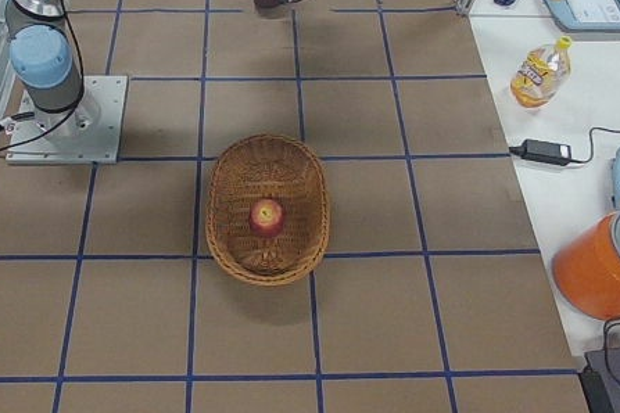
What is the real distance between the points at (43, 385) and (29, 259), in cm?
25.7
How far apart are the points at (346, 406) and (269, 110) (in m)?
0.68
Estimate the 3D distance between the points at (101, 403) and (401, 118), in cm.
89.7
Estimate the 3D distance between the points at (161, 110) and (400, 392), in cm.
81.3
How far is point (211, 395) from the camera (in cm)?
93.3
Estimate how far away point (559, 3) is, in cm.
148.9
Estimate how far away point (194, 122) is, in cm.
123.4
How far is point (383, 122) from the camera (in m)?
1.23
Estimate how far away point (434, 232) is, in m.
1.09
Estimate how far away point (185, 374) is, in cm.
95.1
